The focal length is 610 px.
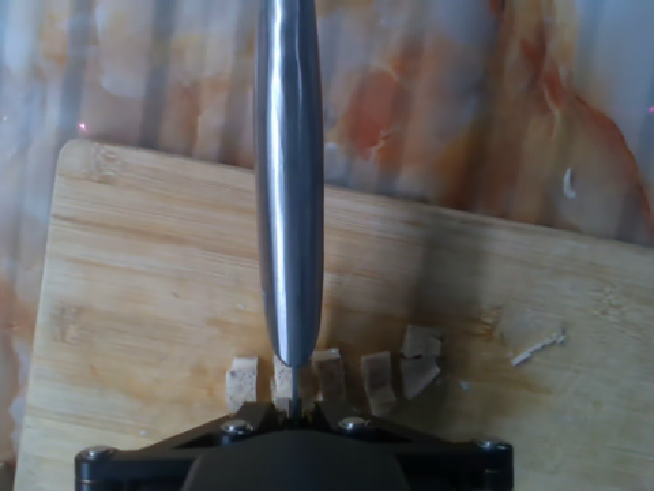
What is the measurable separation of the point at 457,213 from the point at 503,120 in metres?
0.05

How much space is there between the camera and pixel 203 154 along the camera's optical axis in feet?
0.99

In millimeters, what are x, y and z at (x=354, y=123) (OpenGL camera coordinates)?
(14, 60, -301)

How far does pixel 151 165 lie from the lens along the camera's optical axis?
286mm

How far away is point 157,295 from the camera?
29.5 cm

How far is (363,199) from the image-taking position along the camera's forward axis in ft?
0.95

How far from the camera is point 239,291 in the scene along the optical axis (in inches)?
11.62

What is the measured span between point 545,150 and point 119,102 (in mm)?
209

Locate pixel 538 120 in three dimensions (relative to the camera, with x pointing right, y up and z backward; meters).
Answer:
(0.102, 0.060, -0.301)

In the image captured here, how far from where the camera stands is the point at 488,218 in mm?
294

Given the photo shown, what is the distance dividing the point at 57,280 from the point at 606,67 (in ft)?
0.92

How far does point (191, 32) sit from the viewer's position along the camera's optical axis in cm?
29.4

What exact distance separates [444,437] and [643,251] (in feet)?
0.42

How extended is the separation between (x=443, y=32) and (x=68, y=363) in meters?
0.24

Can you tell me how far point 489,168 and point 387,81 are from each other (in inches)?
2.58

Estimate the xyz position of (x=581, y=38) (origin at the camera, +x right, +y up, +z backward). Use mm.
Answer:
(120, 98, -296)

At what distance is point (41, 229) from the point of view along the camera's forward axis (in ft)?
1.01

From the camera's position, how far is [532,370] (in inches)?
11.88
